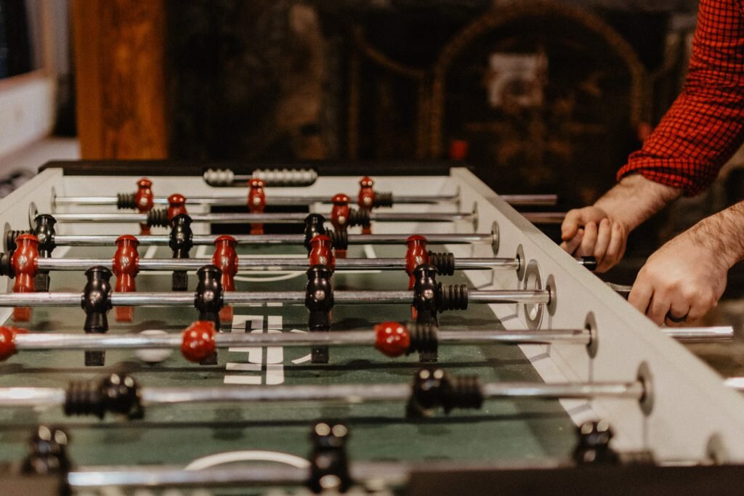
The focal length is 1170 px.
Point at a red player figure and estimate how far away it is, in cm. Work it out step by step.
Pixel: (126, 272)
Opposite edges: (124, 321), (126, 234)
Apparent size = √((126 - 124)² + (321 - 234)²) = 87 px
Real size ≈ 10.7 cm
Distance = focal length × real size / apparent size = 1170 × 10.7 / 87 = 143.9 cm
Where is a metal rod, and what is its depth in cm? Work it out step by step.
Pixel: (333, 338)
Opposite edges: (20, 343), (729, 332)
Apparent size = √((729 - 20)² + (343 - 332)²) = 709 px
Real size ≈ 71.7 cm
Distance = focal length × real size / apparent size = 1170 × 71.7 / 709 = 118.3 cm
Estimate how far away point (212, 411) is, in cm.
119.0
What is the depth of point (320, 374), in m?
1.279
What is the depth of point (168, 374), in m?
1.276
